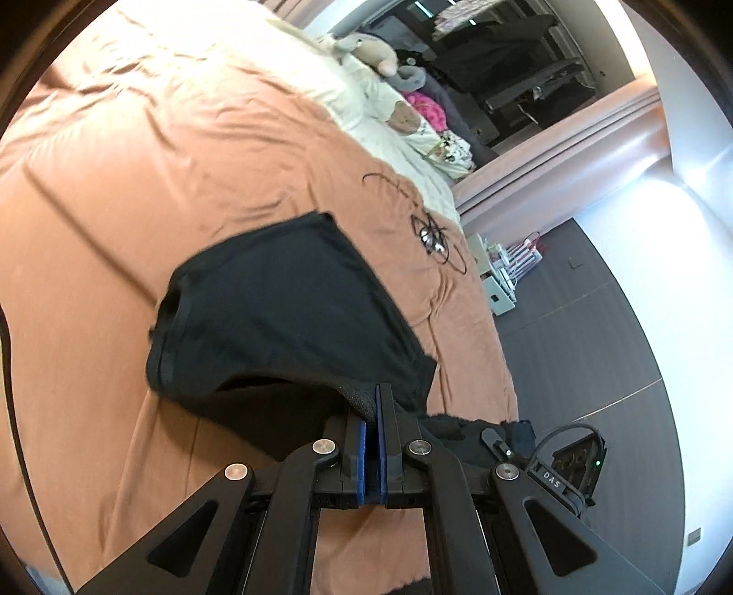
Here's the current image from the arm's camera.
When you look at this photo, can you tell me which of the two, the surface at (515, 425) or the surface at (178, 212), is positioned farther away from the camera that took it? Reply in plain English.
Answer: I'd go with the surface at (515, 425).
For this image, determine the depth of the surface at (170, 242). I need it in inches. Roughly is fine. Reply in plain English.
Answer: I'd say 9 inches.
From the camera, how far is the surface at (481, 180)? I need it in inches. Roughly is fine. Reply in plain English.
Answer: I'd say 56 inches.
Depth of the surface at (394, 520) from the viewer? I need it in inches. Roughly is fine. Reply in plain English.
Answer: Somewhere near 10 inches.
The surface at (164, 493) is how far from the camera? I need it in inches. Roughly is fine. Reply in plain English.
Answer: 6 inches or so.
Give the depth of the surface at (148, 429) relative to the camera. I need it in inches. Roughly is fine. Reply in plain English.
Answer: 6 inches.
